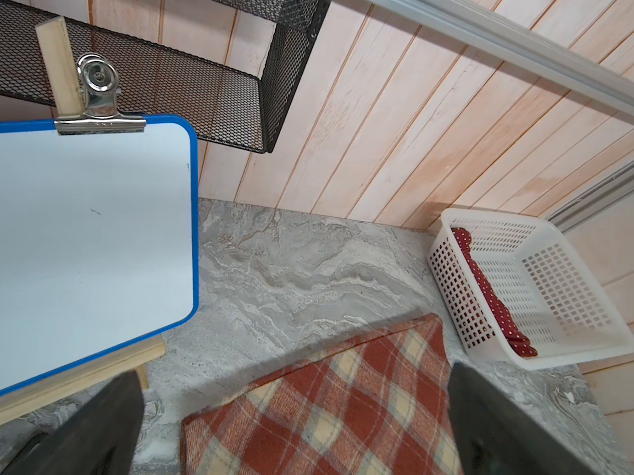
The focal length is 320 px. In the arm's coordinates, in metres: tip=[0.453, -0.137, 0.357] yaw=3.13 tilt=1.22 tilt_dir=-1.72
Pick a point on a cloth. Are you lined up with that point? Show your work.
Cloth: pixel (345, 416)
Where the gripper would land if lowered straight down: (180, 470)
Gap right in the picture ≈ 0.188 m
Gap up in the picture ≈ 0.052 m
Picture right, in the arm's axes = (cos(yaw), sin(yaw)) = (cos(3.13), sin(3.13)) = (-1.000, 0.012)
Picture up, in the arm's axes = (-sin(yaw), cos(yaw)) = (-0.012, -1.000)
Move = gap right × picture right + gap up × picture up = 0.188 × (-1.000, 0.012) + 0.052 × (-0.012, -1.000) = (-0.189, -0.050) m
Goal = tip + move = (0.453, -0.137) + (-0.189, -0.050) = (0.264, -0.187) m
Length of the move = √((-0.189)² + (-0.050)²) = 0.196 m
Lined up (within 0.02 m)? 0.196 ≥ 0.02, so no
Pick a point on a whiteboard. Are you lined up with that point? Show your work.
Whiteboard: pixel (18, 244)
Where the gripper would land if lowered straight down: (180, 470)
Gap right in the picture ≈ -0.147 m
Gap up in the picture ≈ 0.098 m
Picture right, in the arm's axes = (cos(yaw), sin(yaw)) = (cos(3.13), sin(3.13)) = (-1.000, 0.012)
Picture up, in the arm's axes = (-sin(yaw), cos(yaw)) = (-0.012, -1.000)
Move = gap right × picture right + gap up × picture up = -0.147 × (-1.000, 0.012) + 0.098 × (-0.012, -1.000) = (0.146, -0.100) m
Goal = tip + move = (0.453, -0.137) + (0.146, -0.100) = (0.599, -0.237) m
Length of the move = √(0.146² + (-0.100)²) = 0.177 m
Lined up (within 0.02 m)? 0.177 ≥ 0.02, so no
